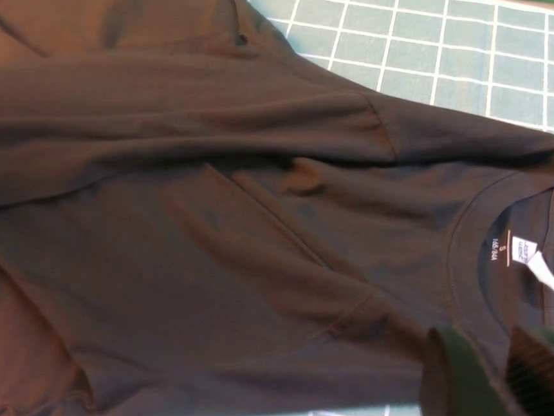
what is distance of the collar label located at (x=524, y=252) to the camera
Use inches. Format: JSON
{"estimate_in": 17.4}
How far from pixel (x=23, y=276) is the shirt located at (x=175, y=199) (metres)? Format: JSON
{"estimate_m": 0.127}
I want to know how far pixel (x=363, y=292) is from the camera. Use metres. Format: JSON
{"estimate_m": 0.429}
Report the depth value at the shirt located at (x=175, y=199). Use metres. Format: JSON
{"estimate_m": 0.473}
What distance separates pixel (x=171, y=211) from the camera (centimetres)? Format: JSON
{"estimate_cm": 46.8}
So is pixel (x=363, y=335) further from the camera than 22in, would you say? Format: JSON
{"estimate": false}
